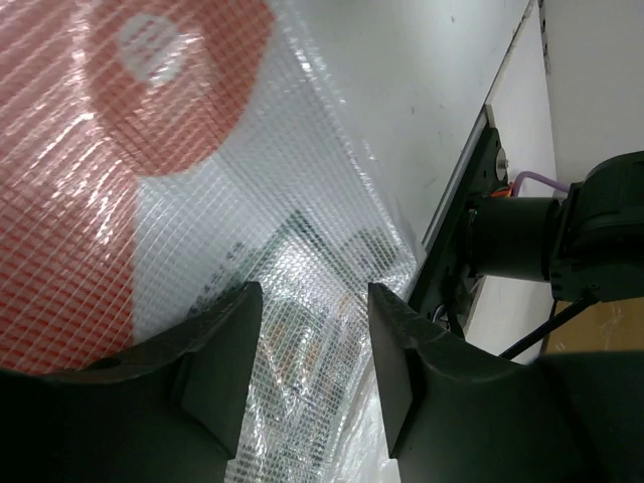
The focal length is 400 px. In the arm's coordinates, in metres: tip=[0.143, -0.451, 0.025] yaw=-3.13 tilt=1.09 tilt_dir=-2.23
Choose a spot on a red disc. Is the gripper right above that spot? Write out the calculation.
Red disc: pixel (151, 81)
Going straight down, the gripper lands at: (280, 284)
Error right in the image ≈ -0.051 m
Error up in the image ≈ 0.068 m
Image right, in the arm's axes = (cos(yaw), sin(yaw)) = (cos(-3.13), sin(-3.13)) = (-1.000, -0.012)
Image up, in the arm's axes = (-sin(yaw), cos(yaw)) = (0.012, -1.000)
Move = error right * image right + error up * image up = -0.051 * (-1.000, -0.012) + 0.068 * (0.012, -1.000) = (0.052, -0.067) m
Target = tip + move = (0.143, -0.451) + (0.052, -0.067) = (0.195, -0.518) m
Distance to move = sqrt(0.052^2 + (-0.067)^2) = 0.085 m
Lined up (within 0.02 m)? 0.085 >= 0.02, so no
